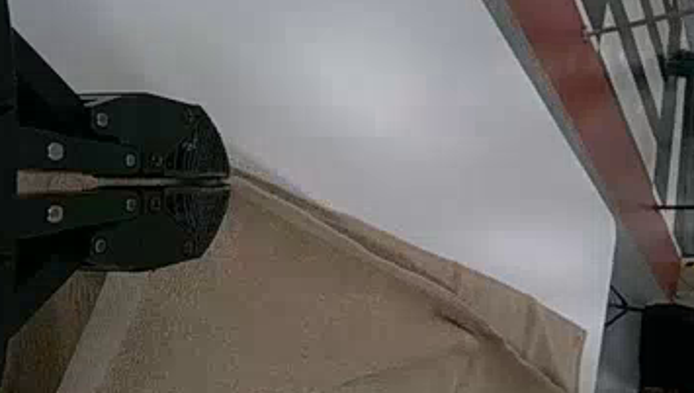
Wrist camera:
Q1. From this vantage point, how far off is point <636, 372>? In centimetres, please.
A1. Roughly 390.9 centimetres.

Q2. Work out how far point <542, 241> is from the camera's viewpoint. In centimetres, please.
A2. Roughly 60.0 centimetres.

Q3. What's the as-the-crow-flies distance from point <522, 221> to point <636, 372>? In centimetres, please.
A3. Roughly 450.8 centimetres.

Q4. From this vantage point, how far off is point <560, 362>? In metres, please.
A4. Roughly 0.609 metres.

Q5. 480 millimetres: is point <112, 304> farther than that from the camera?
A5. No.

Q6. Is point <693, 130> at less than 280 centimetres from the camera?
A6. No.

